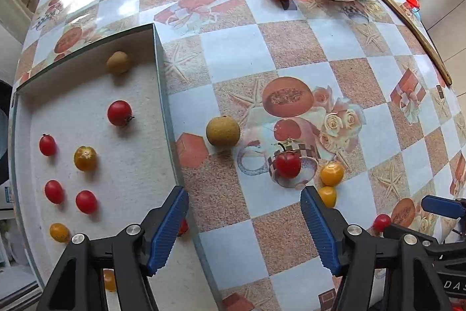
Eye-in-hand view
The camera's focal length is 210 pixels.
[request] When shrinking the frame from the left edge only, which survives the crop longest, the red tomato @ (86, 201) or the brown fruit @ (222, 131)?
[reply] The brown fruit
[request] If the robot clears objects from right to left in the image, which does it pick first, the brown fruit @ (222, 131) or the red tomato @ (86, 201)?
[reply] The brown fruit
